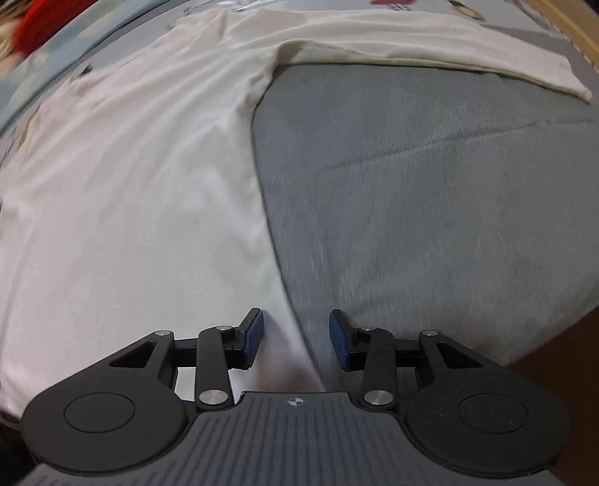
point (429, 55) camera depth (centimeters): 21.3
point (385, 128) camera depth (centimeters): 20.3
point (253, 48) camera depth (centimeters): 25.8
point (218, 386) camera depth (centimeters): 6.2
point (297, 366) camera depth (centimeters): 16.4
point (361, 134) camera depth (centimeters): 20.4
